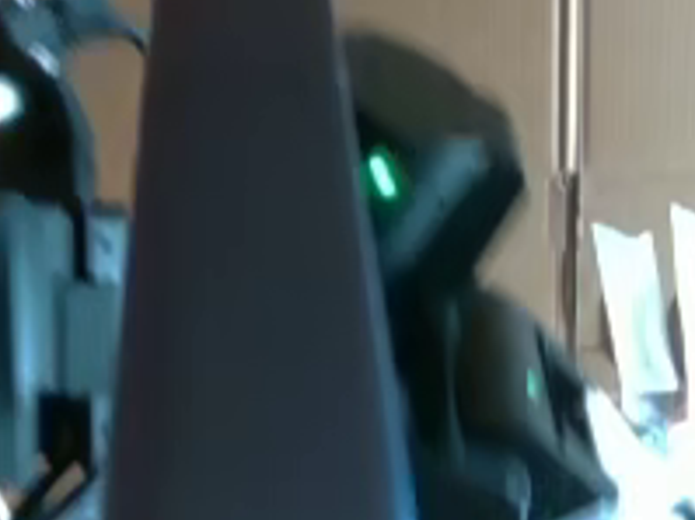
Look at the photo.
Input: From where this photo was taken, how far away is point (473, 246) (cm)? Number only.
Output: 32.9
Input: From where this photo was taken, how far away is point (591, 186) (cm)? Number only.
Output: 101.9
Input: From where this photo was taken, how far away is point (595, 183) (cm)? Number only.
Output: 101.8
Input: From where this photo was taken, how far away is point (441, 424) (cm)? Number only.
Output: 33.9
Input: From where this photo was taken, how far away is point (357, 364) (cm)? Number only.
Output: 6.2
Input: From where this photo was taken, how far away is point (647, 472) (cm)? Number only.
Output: 41.5
